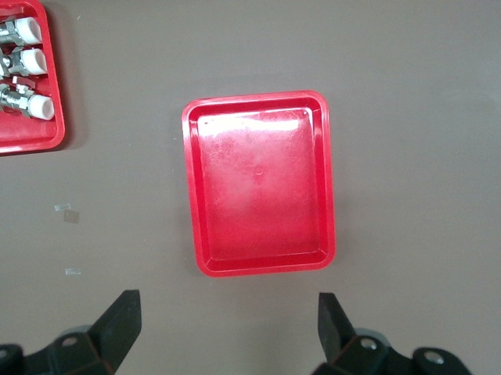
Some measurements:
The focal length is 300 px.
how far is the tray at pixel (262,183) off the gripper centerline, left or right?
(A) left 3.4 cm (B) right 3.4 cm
B
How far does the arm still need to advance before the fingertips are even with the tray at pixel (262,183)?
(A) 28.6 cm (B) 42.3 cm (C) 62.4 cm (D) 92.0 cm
B
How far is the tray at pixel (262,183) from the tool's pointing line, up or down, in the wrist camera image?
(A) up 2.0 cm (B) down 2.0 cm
A
